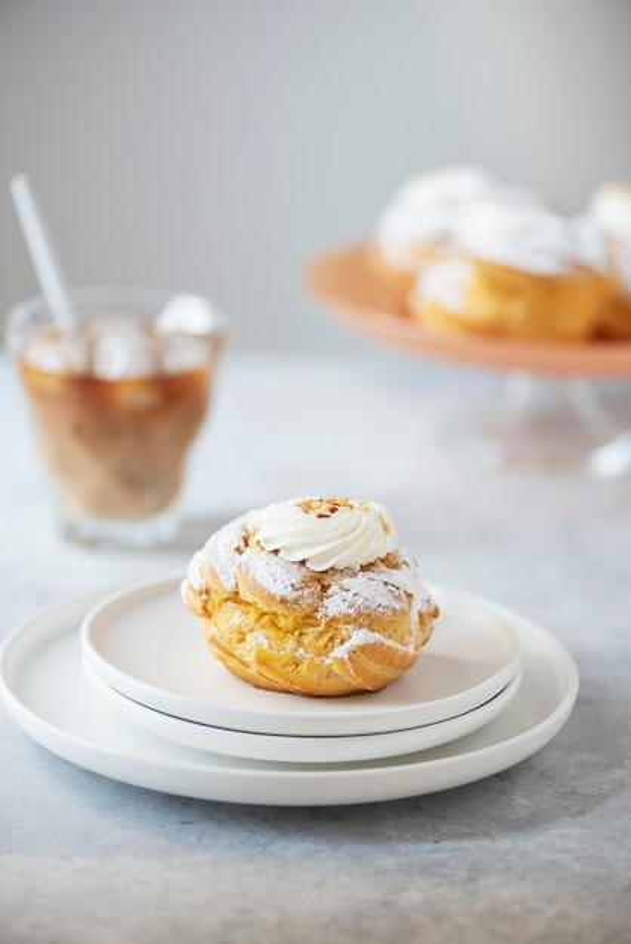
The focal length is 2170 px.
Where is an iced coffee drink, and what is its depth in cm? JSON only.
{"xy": [118, 410], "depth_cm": 92.2}
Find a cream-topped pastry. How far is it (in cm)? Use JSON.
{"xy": [310, 597], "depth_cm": 70.9}
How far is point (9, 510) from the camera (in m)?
0.98
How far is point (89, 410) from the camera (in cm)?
92.0
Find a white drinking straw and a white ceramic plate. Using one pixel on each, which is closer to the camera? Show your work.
White drinking straw: at (41, 252), depth ≈ 94.3 cm
White ceramic plate: at (221, 700), depth ≈ 70.7 cm
Compare the depths: 70.7 < 94.3
Closer to the camera: white ceramic plate
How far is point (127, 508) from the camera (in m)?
0.94
